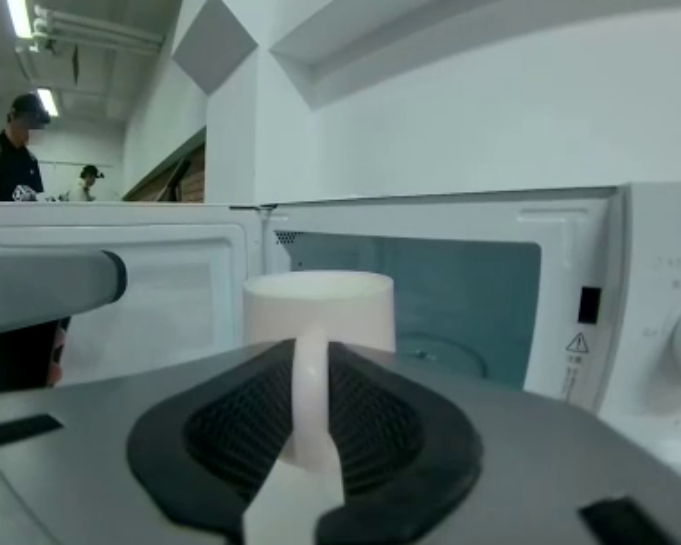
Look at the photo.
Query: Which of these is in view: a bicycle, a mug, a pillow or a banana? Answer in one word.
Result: Mug
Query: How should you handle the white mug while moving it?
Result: Grip its handle firmly and keep it upright.
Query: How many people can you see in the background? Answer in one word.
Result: Two
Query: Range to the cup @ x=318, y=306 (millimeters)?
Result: 119
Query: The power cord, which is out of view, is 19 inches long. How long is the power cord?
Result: The power cord is 19 inches long.
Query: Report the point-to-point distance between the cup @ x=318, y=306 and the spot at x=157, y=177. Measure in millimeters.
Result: 2928
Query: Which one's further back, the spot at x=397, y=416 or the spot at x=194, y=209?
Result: spot at x=194, y=209
